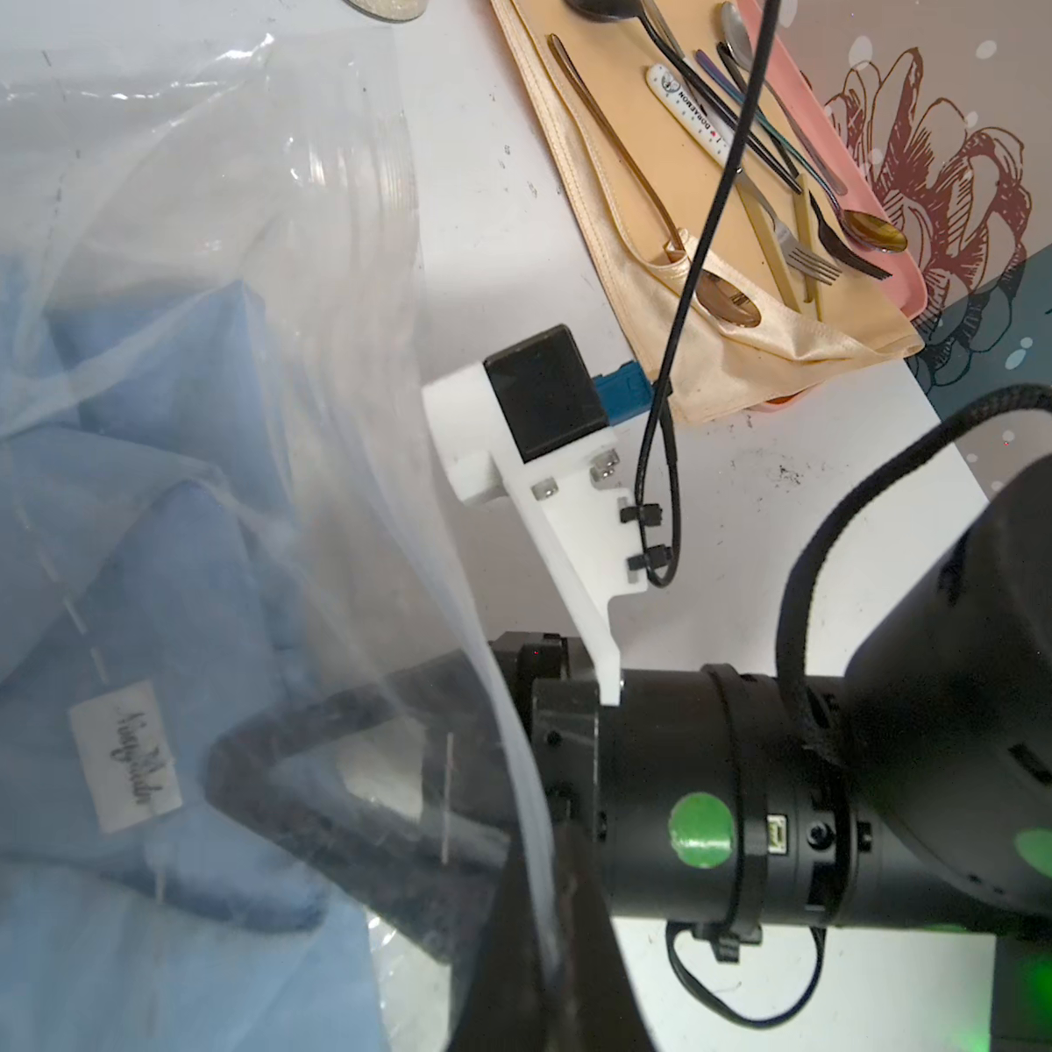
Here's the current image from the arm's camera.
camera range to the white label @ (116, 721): 154 millimeters.
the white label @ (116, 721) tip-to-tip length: 32 millimeters.
